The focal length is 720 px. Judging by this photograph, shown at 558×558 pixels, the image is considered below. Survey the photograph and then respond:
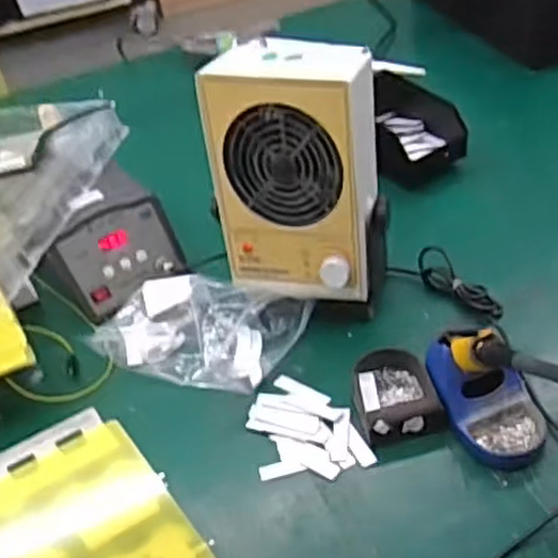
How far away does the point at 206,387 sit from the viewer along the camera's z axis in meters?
0.750

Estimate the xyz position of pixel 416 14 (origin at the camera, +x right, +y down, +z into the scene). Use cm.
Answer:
(24.9, -44.8, 135.5)

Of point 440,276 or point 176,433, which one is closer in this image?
point 176,433

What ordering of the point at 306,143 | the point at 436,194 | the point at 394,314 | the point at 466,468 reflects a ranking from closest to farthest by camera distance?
the point at 466,468 → the point at 306,143 → the point at 394,314 → the point at 436,194

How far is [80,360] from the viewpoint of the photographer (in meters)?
0.803

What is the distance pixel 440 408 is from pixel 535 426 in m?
0.090

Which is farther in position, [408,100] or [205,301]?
[408,100]

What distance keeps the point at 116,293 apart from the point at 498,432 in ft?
1.475

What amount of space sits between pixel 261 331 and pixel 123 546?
36.3 cm

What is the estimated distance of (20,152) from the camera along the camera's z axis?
932mm

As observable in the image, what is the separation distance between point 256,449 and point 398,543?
0.168 meters

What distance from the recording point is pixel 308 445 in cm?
66.4

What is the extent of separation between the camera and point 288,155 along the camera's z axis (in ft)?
2.313

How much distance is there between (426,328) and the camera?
763 mm

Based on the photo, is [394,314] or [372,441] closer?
[372,441]

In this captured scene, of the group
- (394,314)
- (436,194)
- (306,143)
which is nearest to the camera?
(306,143)

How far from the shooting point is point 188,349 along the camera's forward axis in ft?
2.587

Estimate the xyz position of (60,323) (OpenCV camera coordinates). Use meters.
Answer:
(-0.240, 0.058, 0.886)

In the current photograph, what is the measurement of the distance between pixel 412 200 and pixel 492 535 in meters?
0.519

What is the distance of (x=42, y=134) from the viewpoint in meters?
0.950

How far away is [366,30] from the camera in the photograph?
1255 millimetres

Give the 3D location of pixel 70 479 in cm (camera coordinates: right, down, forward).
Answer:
(-14.0, 13.8, 50.9)

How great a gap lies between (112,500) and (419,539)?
251mm
